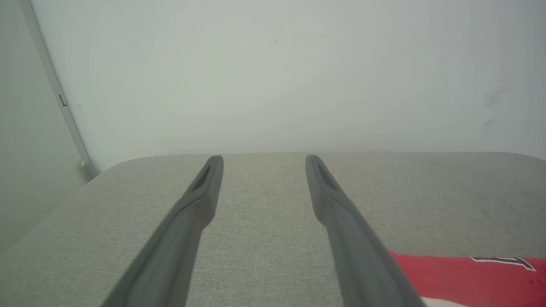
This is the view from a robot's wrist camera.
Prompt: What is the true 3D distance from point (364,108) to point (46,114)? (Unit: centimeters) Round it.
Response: ~96 cm

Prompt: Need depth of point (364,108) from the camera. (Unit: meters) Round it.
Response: The depth is 0.67 m.

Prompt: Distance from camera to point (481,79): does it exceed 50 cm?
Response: yep

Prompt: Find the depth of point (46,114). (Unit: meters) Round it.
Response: Its depth is about 0.58 m.

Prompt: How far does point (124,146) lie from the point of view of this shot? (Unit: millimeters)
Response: 728 mm from the camera.

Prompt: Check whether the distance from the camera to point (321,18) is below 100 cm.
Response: yep

